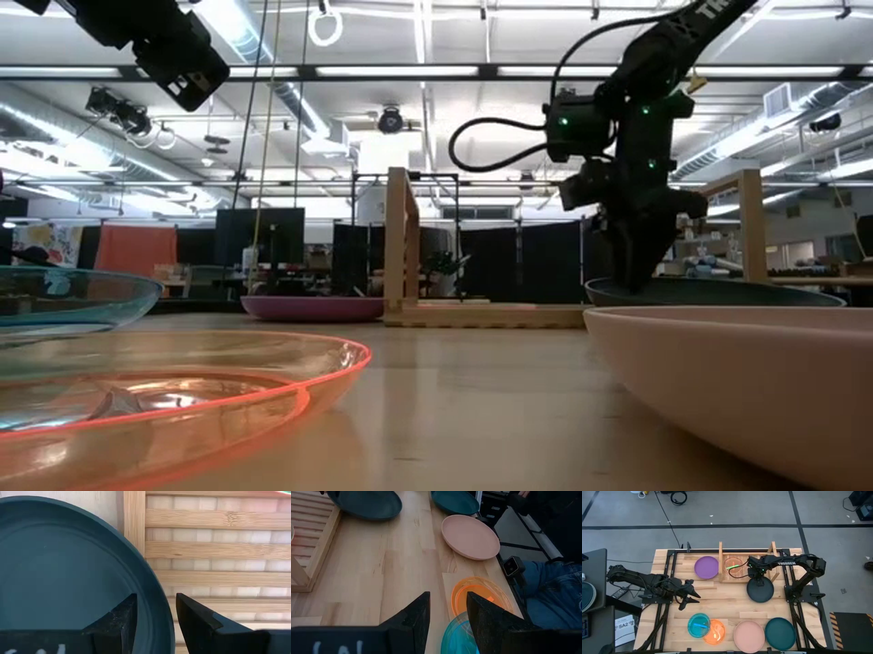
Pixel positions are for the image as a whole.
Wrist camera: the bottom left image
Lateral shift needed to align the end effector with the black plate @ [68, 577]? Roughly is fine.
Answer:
About 8 cm left.
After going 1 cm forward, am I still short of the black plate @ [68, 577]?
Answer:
Yes
